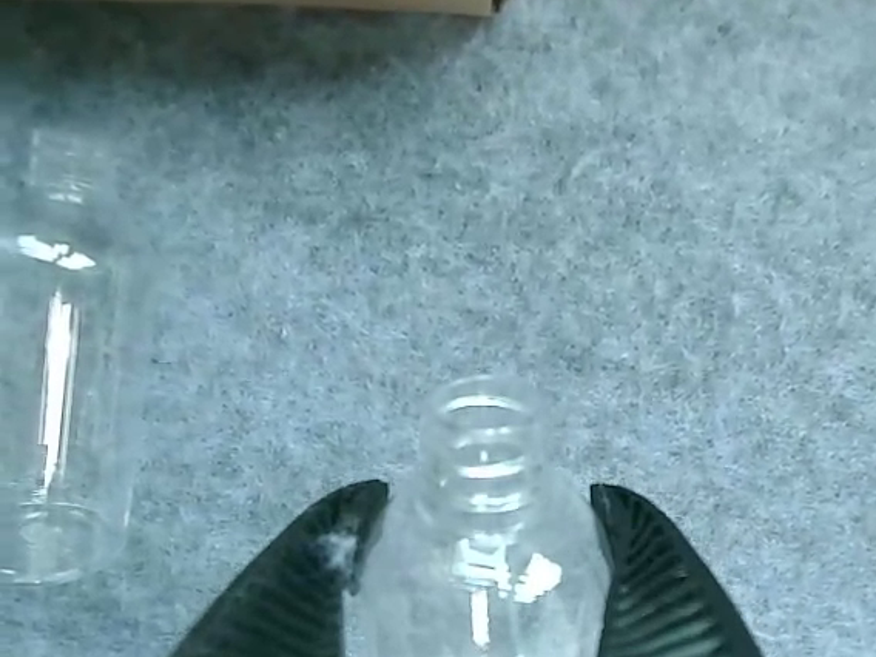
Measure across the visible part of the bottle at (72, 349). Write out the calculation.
Real span ≈ 13.3 cm
Edges: (72, 133), (72, 579)
Span in pixels = 579 - 133 = 446 px
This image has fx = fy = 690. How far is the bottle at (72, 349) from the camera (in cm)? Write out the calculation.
Distance = focal length * real span / span in pixels = 690 * 13.3 / 446 = 20.6 cm
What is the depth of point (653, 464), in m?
0.210
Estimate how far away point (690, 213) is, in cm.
18.9
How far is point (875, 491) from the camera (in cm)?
21.5
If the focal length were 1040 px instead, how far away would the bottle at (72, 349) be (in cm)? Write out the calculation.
Distance = focal length * real span / span in pixels = 1040 * 13.3 / 446 = 31.0 cm
